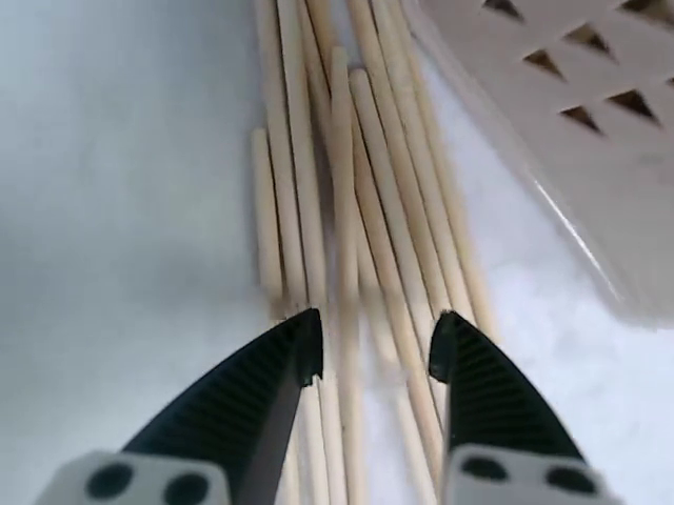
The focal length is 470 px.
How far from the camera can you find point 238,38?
0.412 ft

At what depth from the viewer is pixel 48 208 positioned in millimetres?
121

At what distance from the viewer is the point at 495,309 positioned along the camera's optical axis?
0.14 meters

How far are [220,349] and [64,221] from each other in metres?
0.05

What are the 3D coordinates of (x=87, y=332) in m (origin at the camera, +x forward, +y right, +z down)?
(0.125, -0.068, 0.021)

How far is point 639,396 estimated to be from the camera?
15.5 cm

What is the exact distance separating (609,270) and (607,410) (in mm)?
46

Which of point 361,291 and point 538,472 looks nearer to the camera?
point 538,472

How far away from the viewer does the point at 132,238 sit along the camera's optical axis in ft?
0.41

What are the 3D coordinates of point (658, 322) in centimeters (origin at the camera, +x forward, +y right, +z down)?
(14.9, 9.7, 2.2)

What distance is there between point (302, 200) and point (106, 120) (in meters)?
0.05

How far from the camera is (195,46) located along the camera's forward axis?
0.12 metres

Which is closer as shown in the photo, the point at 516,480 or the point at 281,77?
the point at 516,480

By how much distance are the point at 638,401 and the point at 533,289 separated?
54mm

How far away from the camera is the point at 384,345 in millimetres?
138

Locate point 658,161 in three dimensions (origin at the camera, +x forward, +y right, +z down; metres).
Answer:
(0.097, 0.063, -0.019)

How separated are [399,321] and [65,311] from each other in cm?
8.9

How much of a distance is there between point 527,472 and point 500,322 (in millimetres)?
75

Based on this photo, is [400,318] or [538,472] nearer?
[538,472]

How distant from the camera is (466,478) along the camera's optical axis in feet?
0.24

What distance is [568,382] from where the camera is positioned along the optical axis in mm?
150
